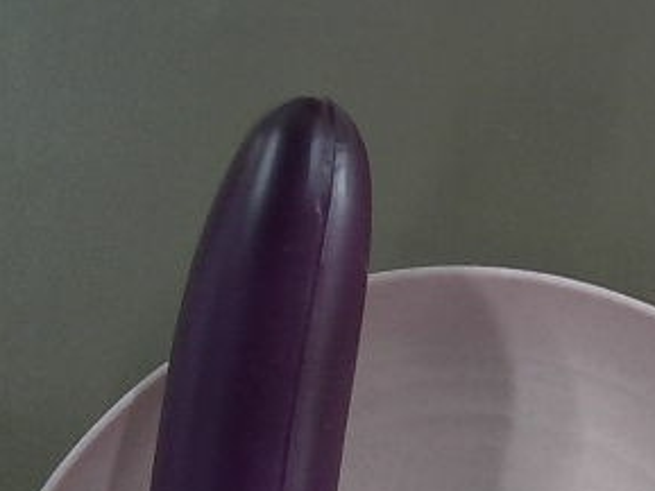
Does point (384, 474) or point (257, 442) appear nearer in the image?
point (257, 442)

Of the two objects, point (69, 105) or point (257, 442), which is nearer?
point (257, 442)

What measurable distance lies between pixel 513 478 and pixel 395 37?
0.14 metres

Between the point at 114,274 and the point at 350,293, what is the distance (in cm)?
11.1

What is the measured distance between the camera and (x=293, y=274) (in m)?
0.22

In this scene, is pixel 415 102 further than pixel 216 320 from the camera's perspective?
Yes

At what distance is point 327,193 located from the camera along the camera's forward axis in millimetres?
222

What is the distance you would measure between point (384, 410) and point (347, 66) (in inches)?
4.37

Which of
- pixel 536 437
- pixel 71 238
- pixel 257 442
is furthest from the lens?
pixel 71 238

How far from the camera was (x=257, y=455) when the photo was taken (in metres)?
0.21

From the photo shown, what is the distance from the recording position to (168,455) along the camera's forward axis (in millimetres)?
224

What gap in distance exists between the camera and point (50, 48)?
13.86 inches

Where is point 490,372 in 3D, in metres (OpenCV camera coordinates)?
(0.041, 0.032, 0.266)

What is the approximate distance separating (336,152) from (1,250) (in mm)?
142

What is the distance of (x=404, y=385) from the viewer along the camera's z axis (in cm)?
27.0

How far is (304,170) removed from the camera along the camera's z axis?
223mm

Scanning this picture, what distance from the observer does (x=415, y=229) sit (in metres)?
0.30

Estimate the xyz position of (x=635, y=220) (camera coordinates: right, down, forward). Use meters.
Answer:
(0.085, -0.007, 0.286)

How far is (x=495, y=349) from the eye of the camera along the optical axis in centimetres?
26.4

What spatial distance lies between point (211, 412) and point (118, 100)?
149mm

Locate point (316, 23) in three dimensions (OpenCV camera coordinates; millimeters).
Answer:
(-3, -67, 334)

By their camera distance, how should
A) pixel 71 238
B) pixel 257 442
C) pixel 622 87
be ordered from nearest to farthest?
pixel 257 442 < pixel 622 87 < pixel 71 238

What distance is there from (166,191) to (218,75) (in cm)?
4.0
